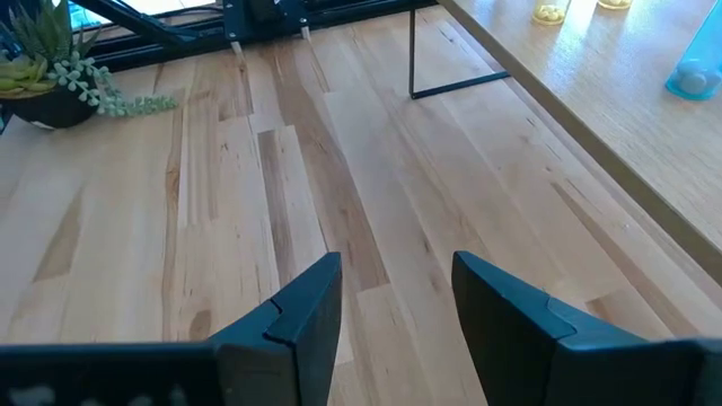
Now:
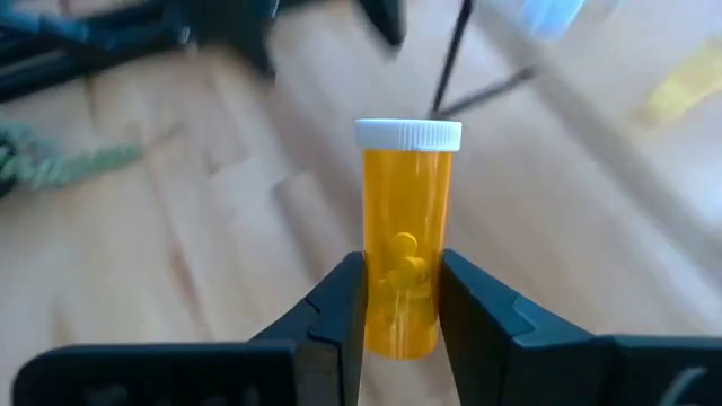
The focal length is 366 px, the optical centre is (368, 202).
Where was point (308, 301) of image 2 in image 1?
on the gripper
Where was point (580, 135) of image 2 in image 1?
[547, 118]
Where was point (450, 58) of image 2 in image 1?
[411, 33]
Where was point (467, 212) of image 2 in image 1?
[418, 163]
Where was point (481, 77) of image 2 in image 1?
[462, 73]
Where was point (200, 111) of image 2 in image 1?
[228, 84]
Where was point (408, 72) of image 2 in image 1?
[399, 68]
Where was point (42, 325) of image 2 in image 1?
[67, 199]
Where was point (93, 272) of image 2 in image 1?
[113, 172]
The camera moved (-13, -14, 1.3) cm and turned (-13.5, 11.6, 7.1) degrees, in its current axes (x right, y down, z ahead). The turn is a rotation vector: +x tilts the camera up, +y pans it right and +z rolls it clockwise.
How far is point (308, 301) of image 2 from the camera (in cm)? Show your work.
In image 1: it moves with the camera, so can't triangulate
Depth ≈ 7.2 cm
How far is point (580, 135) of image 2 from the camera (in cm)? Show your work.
In image 1: (547, 118)
Lens distortion: small
Corrected for the turn = (547, 118) rotated by (13.5, -11.6, -7.1) degrees = (457, 12)
Parallax in x = 457 - 580 = -123 px
Pixels from centre = 457 - 368 = 89 px
Depth = (focal length · move right - pixels from centre · move ahead) / parallax = (366 · (-13) - 89 · 1.3) / (-123) = (-4758 - 115.7) / (-123) = -4873.7 / (-123) = 39.6 cm
